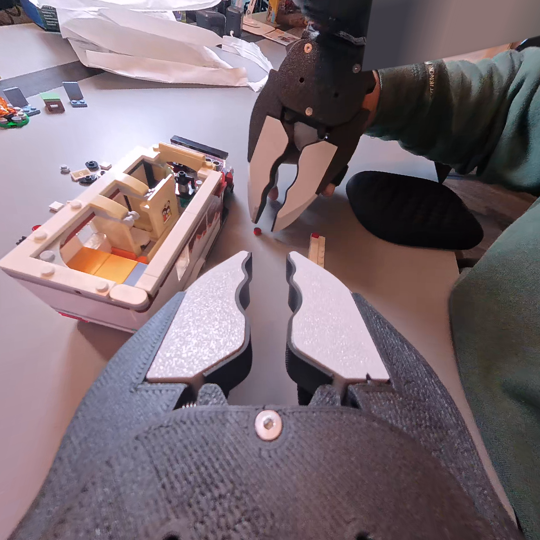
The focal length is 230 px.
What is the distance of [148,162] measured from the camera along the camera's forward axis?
164 millimetres

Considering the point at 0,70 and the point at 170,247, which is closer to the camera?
the point at 170,247

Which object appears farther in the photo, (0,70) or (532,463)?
(0,70)

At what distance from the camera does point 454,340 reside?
0.21 meters

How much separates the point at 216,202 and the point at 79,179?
15.3 cm

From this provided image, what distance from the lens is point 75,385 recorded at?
134 millimetres

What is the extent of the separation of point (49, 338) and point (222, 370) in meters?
0.15

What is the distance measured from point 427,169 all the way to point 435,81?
21.3cm

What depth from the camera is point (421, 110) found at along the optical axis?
0.24 m

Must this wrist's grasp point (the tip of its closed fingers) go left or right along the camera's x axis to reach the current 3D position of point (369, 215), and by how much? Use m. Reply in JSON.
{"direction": "right", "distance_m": 0.119}

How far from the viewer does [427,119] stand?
25.0cm

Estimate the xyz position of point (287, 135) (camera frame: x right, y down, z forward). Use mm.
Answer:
(15, -116, 196)

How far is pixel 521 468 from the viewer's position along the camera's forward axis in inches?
5.85

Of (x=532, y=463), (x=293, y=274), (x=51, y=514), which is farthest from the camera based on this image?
(x=532, y=463)

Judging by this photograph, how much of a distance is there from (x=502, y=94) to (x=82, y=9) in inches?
20.75

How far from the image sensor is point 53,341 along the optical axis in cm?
14.4

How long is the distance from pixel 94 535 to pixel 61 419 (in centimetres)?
13.0

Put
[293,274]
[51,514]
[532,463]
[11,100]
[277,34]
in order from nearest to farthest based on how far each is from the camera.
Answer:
1. [51,514]
2. [293,274]
3. [532,463]
4. [11,100]
5. [277,34]

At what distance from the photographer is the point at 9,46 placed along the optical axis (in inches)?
13.06

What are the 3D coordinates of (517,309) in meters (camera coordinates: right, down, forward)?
(0.190, 0.031, 0.175)

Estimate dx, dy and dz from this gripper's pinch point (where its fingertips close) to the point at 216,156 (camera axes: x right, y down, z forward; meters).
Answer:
(-0.045, -0.088, 0.050)

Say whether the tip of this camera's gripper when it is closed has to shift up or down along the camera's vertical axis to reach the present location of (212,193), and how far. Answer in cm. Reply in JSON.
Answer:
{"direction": "up", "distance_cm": 4.5}

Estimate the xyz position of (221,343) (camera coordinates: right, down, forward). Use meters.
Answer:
(-0.016, 0.024, 0.073)

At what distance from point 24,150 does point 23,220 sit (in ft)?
0.33

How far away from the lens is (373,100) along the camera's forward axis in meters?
0.22

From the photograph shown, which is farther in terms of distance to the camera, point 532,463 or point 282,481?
point 532,463

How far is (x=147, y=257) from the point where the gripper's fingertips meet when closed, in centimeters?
8.7
